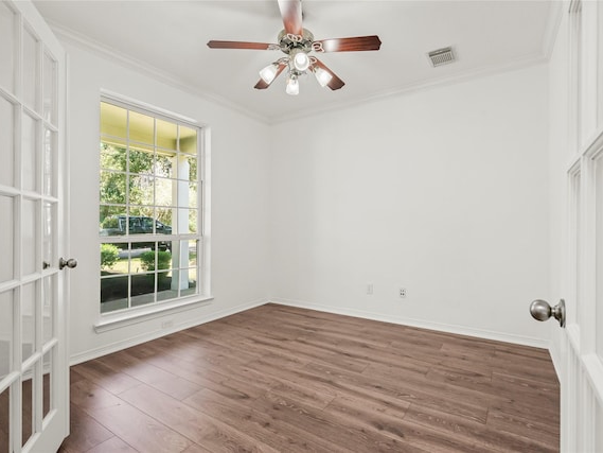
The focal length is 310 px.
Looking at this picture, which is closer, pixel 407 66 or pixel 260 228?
pixel 407 66

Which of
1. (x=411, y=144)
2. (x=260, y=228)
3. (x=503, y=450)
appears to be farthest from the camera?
(x=260, y=228)

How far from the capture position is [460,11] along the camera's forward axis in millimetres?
2284

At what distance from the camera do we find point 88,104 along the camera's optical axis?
280 centimetres

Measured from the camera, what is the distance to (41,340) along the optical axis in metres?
1.52

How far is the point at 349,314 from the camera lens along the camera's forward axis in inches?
156

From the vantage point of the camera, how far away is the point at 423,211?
3.43m

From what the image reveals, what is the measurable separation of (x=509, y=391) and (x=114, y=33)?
13.3 ft

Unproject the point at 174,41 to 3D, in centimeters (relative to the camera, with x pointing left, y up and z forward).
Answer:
(110, 160, 279)

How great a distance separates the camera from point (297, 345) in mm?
2999

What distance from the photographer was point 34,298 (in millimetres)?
1468

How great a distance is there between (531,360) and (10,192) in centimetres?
352

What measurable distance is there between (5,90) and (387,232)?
3289 mm

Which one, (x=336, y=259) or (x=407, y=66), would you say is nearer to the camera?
(x=407, y=66)

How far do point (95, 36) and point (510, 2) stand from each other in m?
3.26

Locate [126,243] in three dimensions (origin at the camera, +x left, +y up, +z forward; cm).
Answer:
(174, -17, 323)

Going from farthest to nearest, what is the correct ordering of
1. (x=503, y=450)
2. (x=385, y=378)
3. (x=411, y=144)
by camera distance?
(x=411, y=144), (x=385, y=378), (x=503, y=450)

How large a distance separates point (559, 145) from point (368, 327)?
242 cm

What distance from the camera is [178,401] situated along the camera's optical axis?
6.83 feet

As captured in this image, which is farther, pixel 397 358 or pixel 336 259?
pixel 336 259

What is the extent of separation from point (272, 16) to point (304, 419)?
9.18ft

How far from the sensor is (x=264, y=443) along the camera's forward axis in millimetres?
1648

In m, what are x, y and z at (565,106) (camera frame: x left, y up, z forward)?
(-0.79, 0.36, 0.90)
